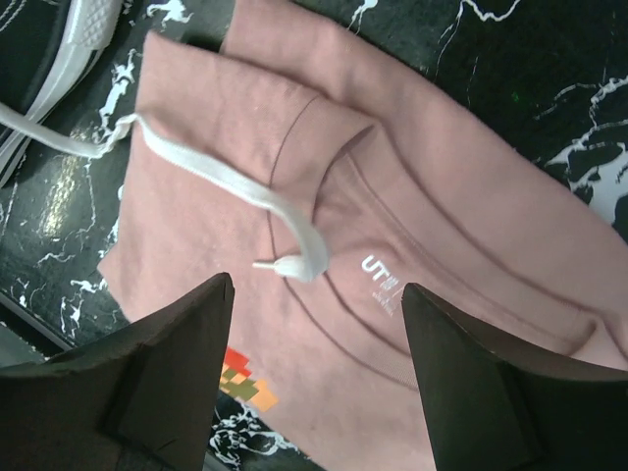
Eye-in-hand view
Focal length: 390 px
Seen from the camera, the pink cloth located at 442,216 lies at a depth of 177 millimeters.
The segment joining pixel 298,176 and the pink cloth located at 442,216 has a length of 68 millimeters.
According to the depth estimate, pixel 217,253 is 207 millimeters from the camera.
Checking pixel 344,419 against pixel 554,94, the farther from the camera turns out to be pixel 344,419.
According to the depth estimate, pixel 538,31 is 142 millimeters from the camera.
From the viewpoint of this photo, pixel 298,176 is 172 millimeters away.
